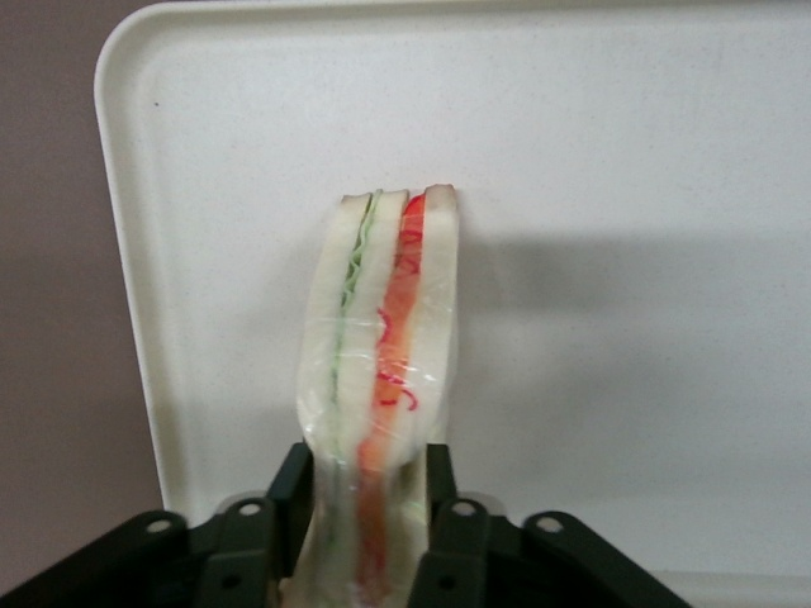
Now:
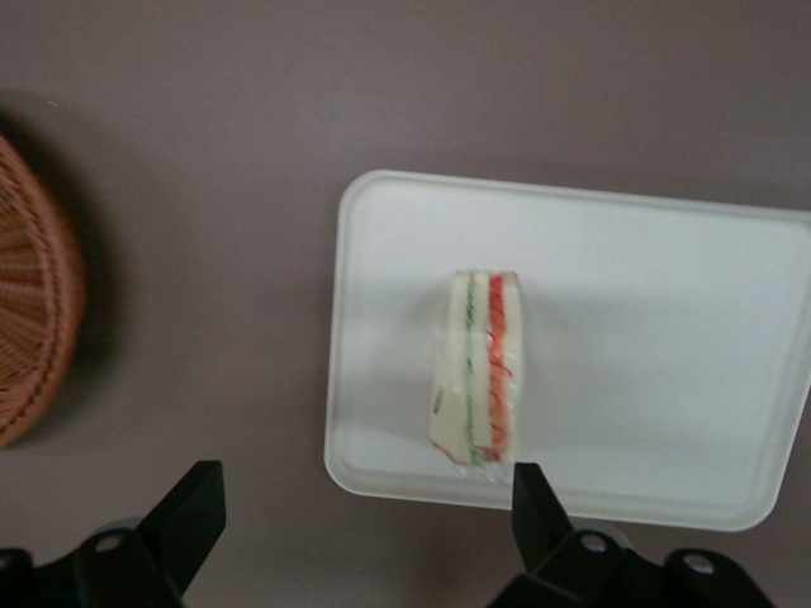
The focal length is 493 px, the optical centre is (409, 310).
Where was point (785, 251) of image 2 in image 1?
out of view
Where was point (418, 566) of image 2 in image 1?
out of view
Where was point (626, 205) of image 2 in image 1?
[674, 16]
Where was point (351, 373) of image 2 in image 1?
[192, 399]
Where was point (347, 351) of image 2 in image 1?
[178, 365]
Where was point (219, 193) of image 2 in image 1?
out of view
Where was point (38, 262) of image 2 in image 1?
out of view
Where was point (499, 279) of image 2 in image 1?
[420, 201]
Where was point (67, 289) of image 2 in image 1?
out of view
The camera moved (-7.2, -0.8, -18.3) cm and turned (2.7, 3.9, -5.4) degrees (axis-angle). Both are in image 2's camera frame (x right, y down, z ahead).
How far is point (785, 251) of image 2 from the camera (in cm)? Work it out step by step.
Match in image 1: out of view, so can't triangulate
Estimated depth ~ 36.8 cm
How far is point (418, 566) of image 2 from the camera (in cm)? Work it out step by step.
Match in image 1: out of view, so can't triangulate
Estimated depth ~ 44.0 cm
